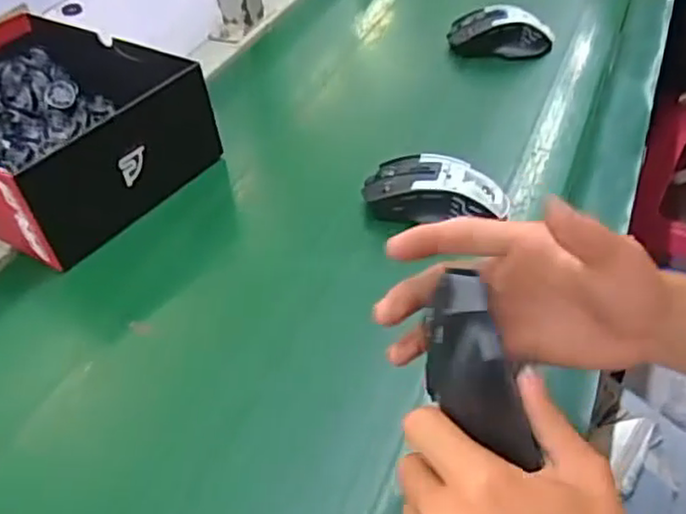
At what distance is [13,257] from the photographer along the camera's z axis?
0.55m

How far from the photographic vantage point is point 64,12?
91.1cm

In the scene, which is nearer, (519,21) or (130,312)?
(130,312)

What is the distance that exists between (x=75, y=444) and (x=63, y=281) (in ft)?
0.49

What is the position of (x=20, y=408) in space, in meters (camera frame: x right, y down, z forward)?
(-0.202, 0.097, 0.436)

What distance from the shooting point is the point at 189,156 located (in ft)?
1.96

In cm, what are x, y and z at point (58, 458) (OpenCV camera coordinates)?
(-17.0, 12.2, 41.1)

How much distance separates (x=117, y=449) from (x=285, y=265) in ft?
0.60

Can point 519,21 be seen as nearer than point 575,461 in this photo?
No

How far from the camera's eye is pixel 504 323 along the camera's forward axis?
1.158 feet

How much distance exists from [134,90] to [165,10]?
0.30 m

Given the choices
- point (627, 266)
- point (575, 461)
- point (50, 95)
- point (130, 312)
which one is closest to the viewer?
point (575, 461)

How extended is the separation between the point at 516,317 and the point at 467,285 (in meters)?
0.07

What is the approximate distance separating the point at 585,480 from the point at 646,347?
0.10m

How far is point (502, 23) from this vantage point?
2.392ft

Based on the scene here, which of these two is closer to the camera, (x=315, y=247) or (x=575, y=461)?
(x=575, y=461)

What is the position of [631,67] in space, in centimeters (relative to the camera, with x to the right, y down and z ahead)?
(31.1, -20.2, 70.9)

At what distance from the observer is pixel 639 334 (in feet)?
1.11

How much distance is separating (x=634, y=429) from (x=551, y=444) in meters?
0.30

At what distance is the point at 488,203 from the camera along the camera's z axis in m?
0.52

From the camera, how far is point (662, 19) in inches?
30.54

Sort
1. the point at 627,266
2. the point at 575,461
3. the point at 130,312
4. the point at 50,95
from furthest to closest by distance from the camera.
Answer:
the point at 50,95 → the point at 130,312 → the point at 627,266 → the point at 575,461

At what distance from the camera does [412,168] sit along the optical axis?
54.0 centimetres
